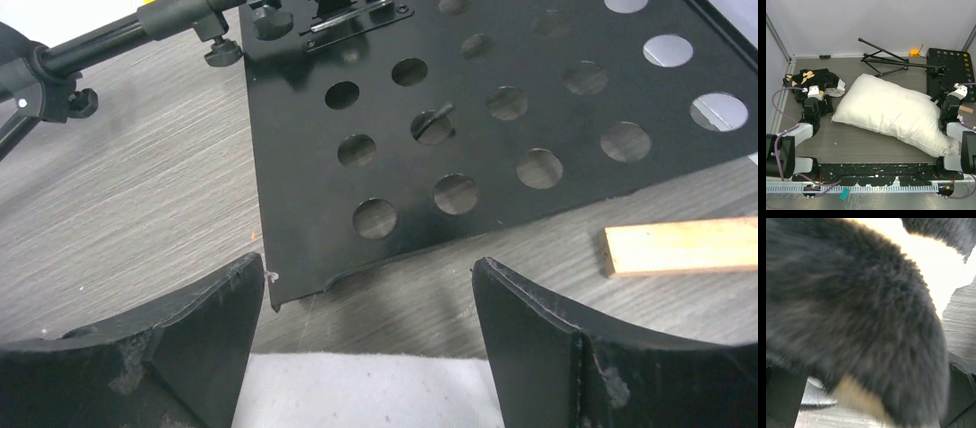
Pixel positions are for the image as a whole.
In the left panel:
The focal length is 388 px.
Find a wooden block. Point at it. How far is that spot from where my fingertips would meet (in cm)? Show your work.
Where the fingertips would meet: at (366, 265), depth ≈ 14.9 cm
Wooden block: at (683, 245), depth ≈ 19.2 cm
Ahead = object depth - fingertip depth = 19.2 - 14.9 = 4.3 cm
Right of the fingertips ≈ 15.9 cm
Down from the fingertips ≈ -0.4 cm
Straight-line distance = √(ahead² + right² + down²) = √(4.3² + 15.9² + (-0.4)²) = 16.5 cm
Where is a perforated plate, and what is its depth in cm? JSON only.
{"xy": [501, 116], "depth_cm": 22.2}
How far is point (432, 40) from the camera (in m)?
0.24
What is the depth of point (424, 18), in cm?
25.2
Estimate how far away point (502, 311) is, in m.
0.12
